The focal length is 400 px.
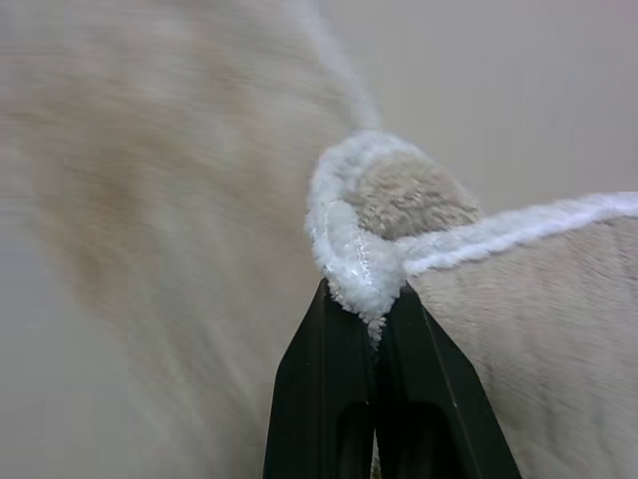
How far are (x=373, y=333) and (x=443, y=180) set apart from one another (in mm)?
51

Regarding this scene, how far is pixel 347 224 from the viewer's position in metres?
0.084

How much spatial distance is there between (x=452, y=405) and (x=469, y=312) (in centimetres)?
3.5

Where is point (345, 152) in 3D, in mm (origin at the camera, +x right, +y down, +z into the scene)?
(9, -24, 108)

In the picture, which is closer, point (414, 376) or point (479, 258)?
point (414, 376)

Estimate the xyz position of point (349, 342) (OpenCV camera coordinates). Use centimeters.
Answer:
(0.6, 1.8, 6.7)

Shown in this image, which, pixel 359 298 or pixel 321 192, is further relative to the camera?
pixel 321 192

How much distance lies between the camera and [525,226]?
103 millimetres

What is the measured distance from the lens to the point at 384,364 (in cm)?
6.7

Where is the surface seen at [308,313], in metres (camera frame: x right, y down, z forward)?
(-0.001, 0.014, 0.072)

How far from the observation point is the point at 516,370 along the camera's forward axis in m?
0.088

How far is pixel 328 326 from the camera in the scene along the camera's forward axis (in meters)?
0.068

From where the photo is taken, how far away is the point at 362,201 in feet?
0.313

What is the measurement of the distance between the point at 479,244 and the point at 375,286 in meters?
0.038

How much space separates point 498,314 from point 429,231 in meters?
0.025

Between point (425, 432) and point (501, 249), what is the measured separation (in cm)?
5.5

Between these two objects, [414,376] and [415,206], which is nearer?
[414,376]

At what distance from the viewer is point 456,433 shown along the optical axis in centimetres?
5.7

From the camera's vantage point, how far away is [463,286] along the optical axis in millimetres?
93

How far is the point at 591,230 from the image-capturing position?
3.87 inches
